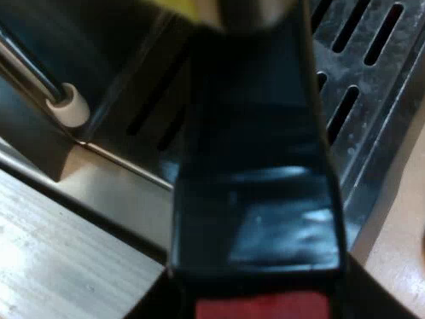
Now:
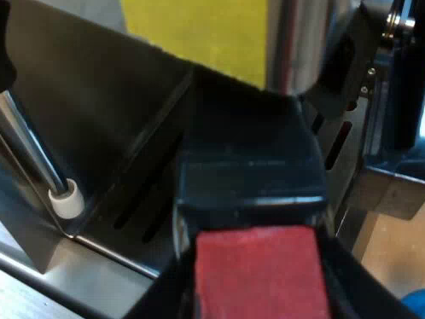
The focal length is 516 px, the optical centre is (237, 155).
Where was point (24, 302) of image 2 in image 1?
[38, 211]
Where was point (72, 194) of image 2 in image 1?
[73, 101]
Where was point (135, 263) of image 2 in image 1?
[152, 175]
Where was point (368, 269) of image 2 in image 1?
[412, 172]
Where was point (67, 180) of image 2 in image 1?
[63, 85]
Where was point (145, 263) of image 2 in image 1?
[161, 173]
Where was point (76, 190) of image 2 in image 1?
[76, 95]
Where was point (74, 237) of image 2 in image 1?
[86, 144]
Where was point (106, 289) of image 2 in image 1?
[122, 199]
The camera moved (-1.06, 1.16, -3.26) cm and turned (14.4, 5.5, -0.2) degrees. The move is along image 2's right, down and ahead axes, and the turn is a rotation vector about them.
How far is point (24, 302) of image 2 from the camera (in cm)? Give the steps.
Match in image 1: (38, 211)
Lens distortion: small
With the camera's turn undone = (38, 211) rotated by (-14.4, -5.5, 0.2) degrees = (-37, 354)
Disparity in x = -37 - 24 = -61 px
Pixels from centre = -37 - 237 = -274 px
Depth = (focal length * move right - pixels from centre * move ahead) / disparity = (516 * (-1.06) - (-274) * (-3.26)) / (-61) = (-546.96 - 893.24) / (-61) = -1440.2 / (-61) = 23.6 cm
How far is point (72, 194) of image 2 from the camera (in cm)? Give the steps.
Match in image 1: (73, 101)
Lens distortion: small
With the camera's turn undone = (73, 101) rotated by (-14.4, -5.5, 0.2) degrees = (15, 231)
Disparity in x = 15 - 72 = -57 px
Pixels from centre = 15 - 237 = -222 px
Depth = (focal length * move right - pixels from centre * move ahead) / disparity = (516 * (-1.06) - (-222) * (-3.26)) / (-57) = (-546.96 - 723.72) / (-57) = -1270.68 / (-57) = 22.3 cm
